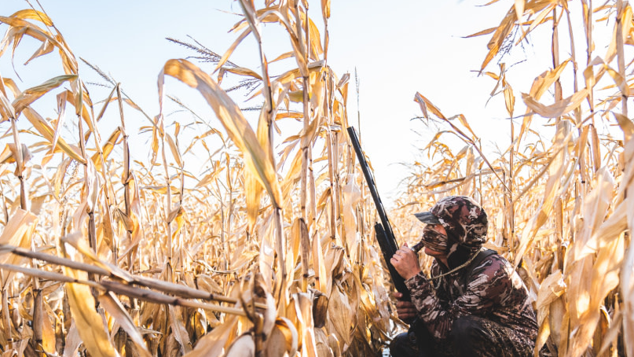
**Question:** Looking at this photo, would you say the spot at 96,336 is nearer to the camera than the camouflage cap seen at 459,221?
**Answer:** Yes.

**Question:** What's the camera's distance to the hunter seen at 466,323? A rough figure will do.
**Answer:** Around 7 ft.

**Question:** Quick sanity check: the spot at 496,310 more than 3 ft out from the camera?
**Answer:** Yes.

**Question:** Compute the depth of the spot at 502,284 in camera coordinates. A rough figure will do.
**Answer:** Around 7 ft.

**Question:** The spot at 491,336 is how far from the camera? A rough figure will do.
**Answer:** Around 7 ft.

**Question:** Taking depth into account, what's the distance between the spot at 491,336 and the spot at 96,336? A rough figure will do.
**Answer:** Around 5 ft.

